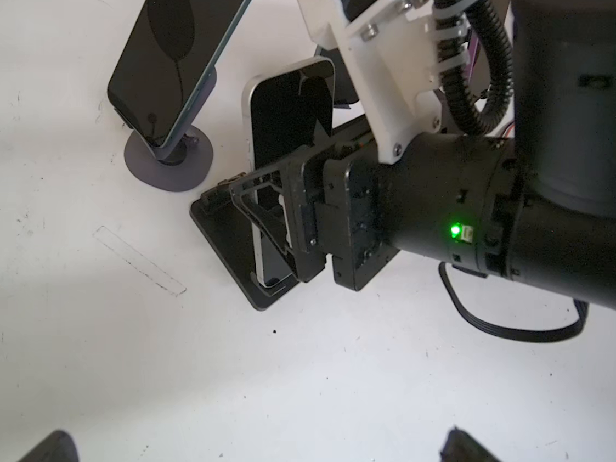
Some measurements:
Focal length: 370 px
1. Would cropping away the left half of this picture keep the part of the grey round stand at (167, 170) in view?
No
2. Where should a robot be, right or left of the grey round stand at (167, 170), to pull it away from the side edge of the picture it's nearest?
Right
